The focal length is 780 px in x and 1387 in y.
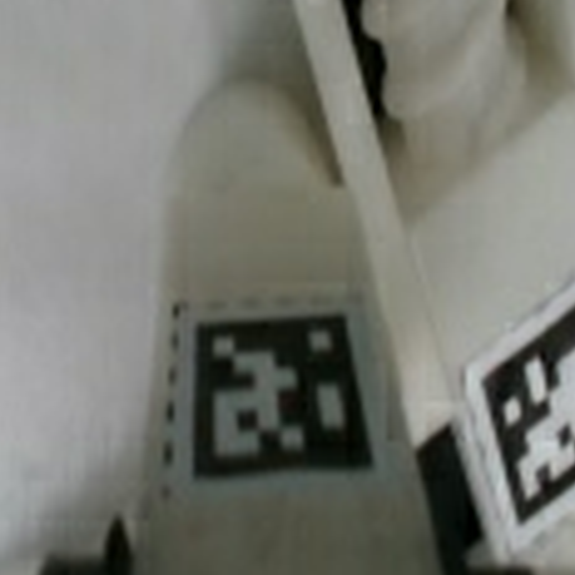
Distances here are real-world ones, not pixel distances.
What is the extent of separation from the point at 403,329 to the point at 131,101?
0.181 feet

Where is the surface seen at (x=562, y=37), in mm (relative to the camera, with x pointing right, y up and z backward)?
(44, 23, -127)

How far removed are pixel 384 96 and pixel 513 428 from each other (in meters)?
0.040

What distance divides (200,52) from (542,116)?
0.060 meters

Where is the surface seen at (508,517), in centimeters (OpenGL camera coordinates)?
(4.0, -2.3, -14.7)

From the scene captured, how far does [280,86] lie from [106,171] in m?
0.034

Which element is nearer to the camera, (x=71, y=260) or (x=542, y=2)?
(x=542, y=2)

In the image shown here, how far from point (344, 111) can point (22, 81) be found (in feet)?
0.201

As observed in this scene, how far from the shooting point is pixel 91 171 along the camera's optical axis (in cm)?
14.7

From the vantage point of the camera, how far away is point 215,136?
13.9 centimetres

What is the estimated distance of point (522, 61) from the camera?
0.135m

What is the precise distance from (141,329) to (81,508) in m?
0.027

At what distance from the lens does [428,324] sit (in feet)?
0.437

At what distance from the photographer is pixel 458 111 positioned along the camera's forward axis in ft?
0.431

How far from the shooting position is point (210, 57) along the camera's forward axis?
0.144 m

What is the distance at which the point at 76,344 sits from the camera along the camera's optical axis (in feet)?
0.509

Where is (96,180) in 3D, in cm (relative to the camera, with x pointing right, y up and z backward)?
(-3.7, 1.1, -14.7)

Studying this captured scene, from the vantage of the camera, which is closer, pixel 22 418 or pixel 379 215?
pixel 379 215

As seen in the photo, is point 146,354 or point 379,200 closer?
point 379,200

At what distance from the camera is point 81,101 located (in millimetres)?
143

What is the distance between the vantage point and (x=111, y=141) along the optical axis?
14.6 centimetres
